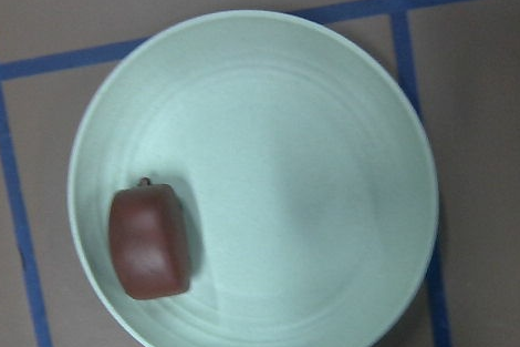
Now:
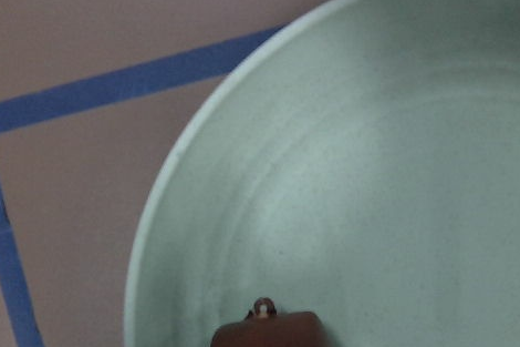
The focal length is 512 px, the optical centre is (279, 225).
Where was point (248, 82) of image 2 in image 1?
[138, 61]
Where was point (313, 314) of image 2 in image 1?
[168, 185]
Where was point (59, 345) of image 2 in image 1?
[33, 204]
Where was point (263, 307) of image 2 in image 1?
[145, 182]
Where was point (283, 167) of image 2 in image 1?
[161, 109]
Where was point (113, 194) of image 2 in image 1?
[70, 119]
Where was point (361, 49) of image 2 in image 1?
[199, 49]
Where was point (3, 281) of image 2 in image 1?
[4, 165]
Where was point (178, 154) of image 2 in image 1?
[101, 95]
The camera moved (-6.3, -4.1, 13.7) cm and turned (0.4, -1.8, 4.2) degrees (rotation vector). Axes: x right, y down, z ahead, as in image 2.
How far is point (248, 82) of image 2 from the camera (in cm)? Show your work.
Match in image 1: (138, 61)
Lens distortion: small
Without the rotation = (138, 61) rotated by (-0.4, 1.8, -4.2) degrees = (144, 76)
Disparity in x = 144 − 248 = -104 px
Pixels from centre = 144 − 279 = -135 px
Depth = (focal length × move right − pixels from centre × move ahead) ÷ disparity = (512 × (-6.3) − (-135) × 13.7) ÷ (-104) = (-3225.6 − (-1849.5)) ÷ (-104) = -1376.1 ÷ (-104) = 13.2 cm
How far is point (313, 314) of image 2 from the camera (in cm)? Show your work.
Match in image 1: (168, 185)
Lens distortion: small
Without the rotation = (168, 185) rotated by (-0.4, 1.8, -4.2) degrees = (182, 196)
Disparity in x = 182 − 313 = -131 px
Pixels from centre = 182 − 279 = -97 px
Depth = (focal length × move right − pixels from centre × move ahead) ÷ disparity = (512 × (-6.3) − (-97) × 13.7) ÷ (-131) = (-3225.6 − (-1328.9)) ÷ (-131) = -1896.7 ÷ (-131) = 14.5 cm
